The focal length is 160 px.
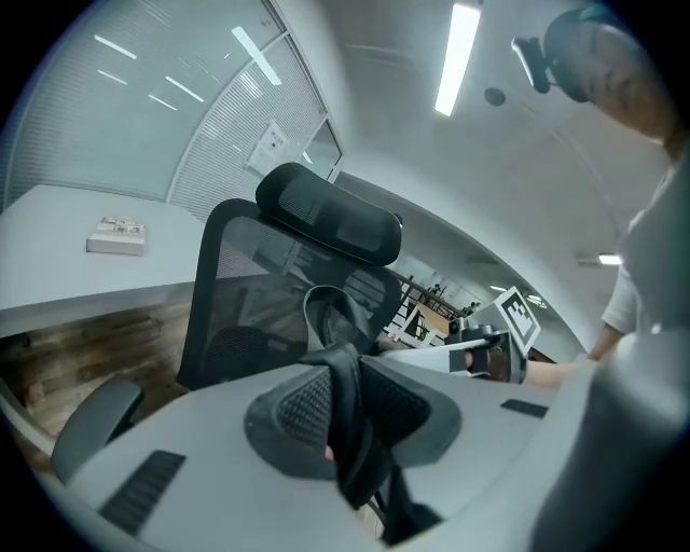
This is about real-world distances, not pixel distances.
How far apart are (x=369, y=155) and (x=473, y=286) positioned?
4.75 metres

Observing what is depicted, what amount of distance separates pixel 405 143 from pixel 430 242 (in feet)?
9.37

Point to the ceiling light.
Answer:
[454, 59]

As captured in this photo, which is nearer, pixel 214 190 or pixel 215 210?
pixel 215 210

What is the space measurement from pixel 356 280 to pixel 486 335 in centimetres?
31.8

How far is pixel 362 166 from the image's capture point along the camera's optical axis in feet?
7.83

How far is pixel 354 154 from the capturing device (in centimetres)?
238.4

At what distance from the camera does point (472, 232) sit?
6.887 feet

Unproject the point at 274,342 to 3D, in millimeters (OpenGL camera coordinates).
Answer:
(-171, -157, -354)

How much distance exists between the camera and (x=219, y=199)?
1090mm

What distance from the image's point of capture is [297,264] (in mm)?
372

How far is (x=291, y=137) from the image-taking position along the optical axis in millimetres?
1315

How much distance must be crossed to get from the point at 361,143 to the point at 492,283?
538.3 centimetres

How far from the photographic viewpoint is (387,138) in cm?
218.4

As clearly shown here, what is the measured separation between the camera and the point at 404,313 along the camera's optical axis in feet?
8.39

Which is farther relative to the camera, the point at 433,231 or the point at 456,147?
the point at 433,231

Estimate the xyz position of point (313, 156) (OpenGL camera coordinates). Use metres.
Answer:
(-0.433, 1.589, -1.843)

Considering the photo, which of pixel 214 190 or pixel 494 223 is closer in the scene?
pixel 214 190
